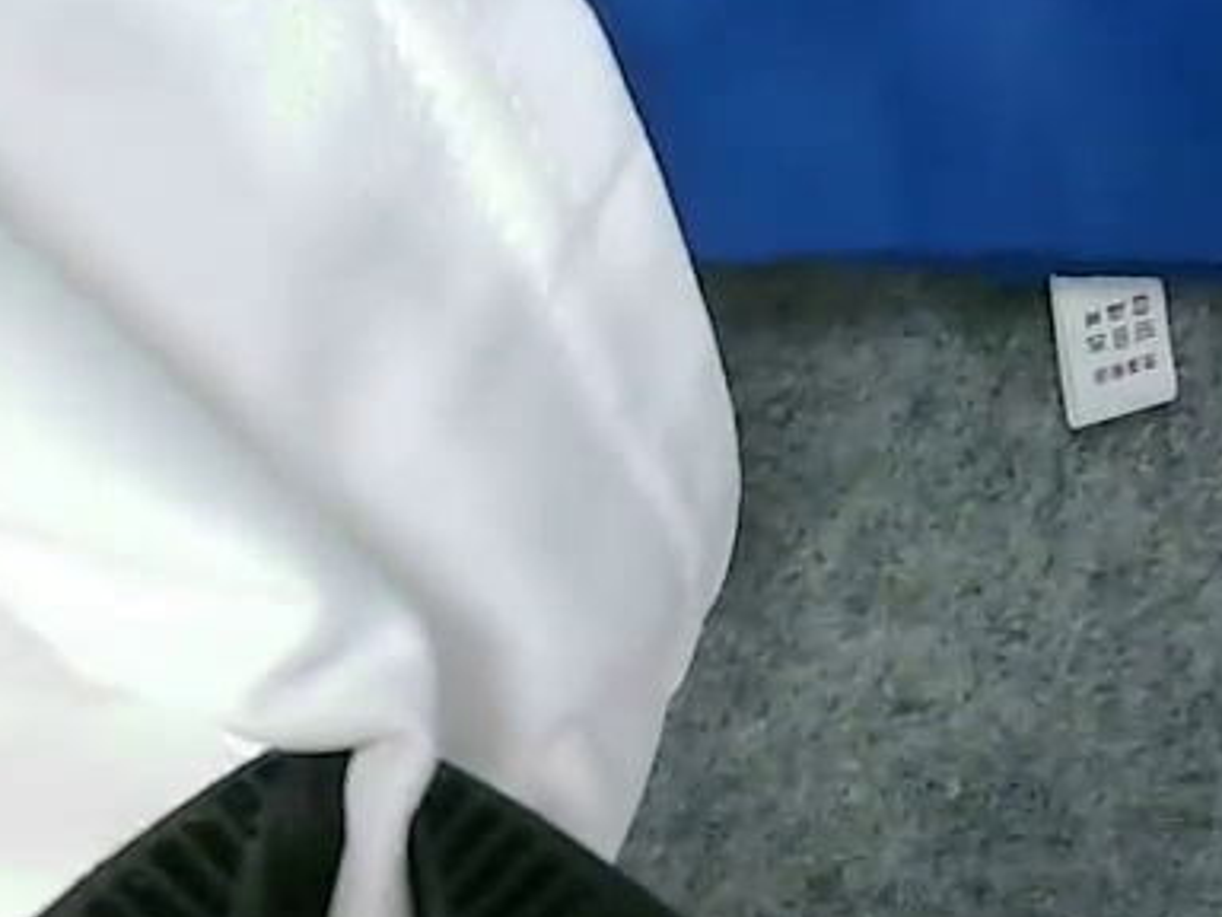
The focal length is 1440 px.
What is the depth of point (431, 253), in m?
0.145
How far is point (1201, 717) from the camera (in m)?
0.196
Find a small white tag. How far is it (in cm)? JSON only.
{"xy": [1115, 348], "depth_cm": 17.6}
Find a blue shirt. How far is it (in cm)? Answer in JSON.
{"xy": [1045, 36], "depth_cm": 15.2}
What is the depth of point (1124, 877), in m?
0.203
